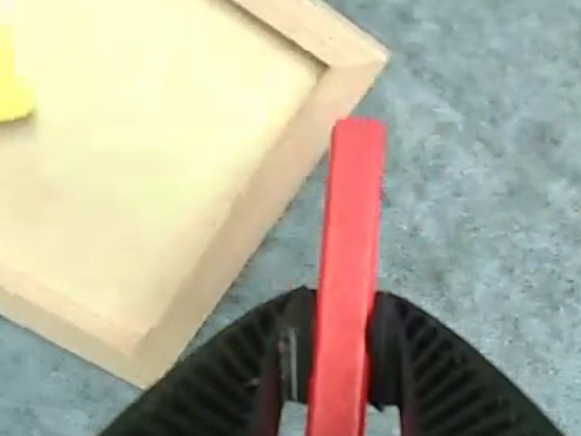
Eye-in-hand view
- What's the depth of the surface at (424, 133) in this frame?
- Approximately 17.1 cm.
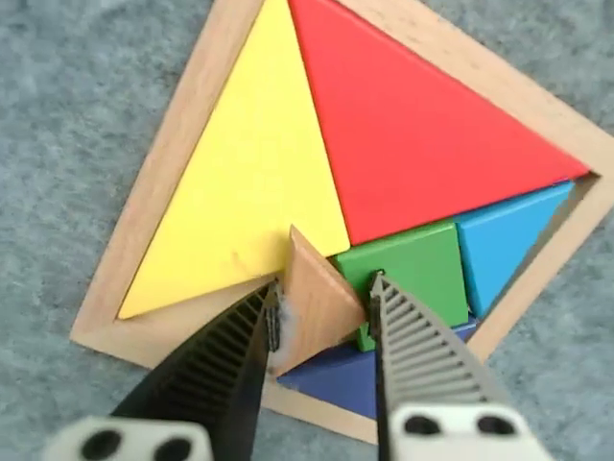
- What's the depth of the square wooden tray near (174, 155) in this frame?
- Approximately 10.7 cm.
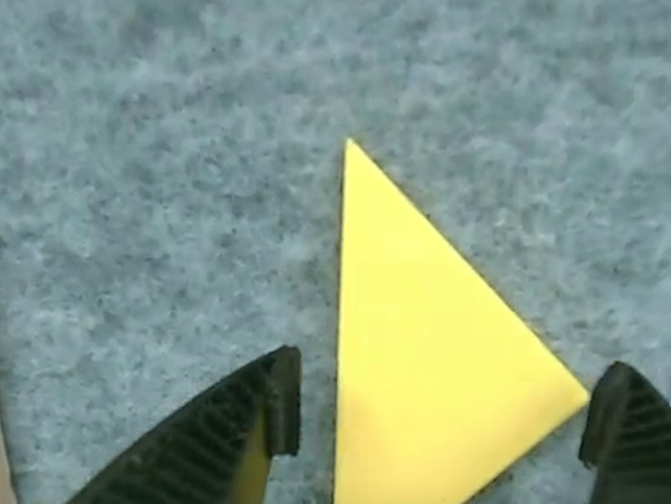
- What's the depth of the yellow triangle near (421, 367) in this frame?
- Approximately 12.7 cm.
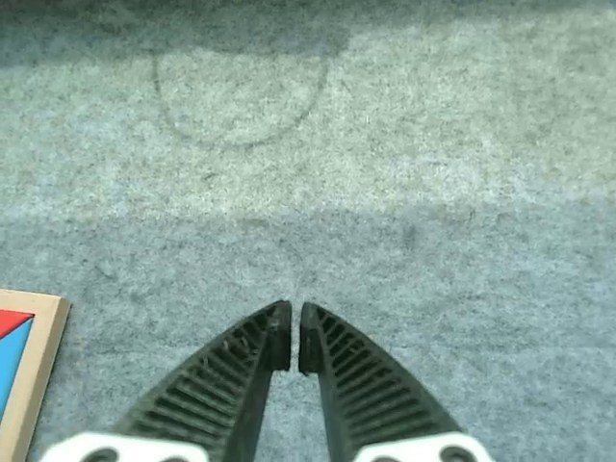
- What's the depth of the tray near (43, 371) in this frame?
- Approximately 18.7 cm.
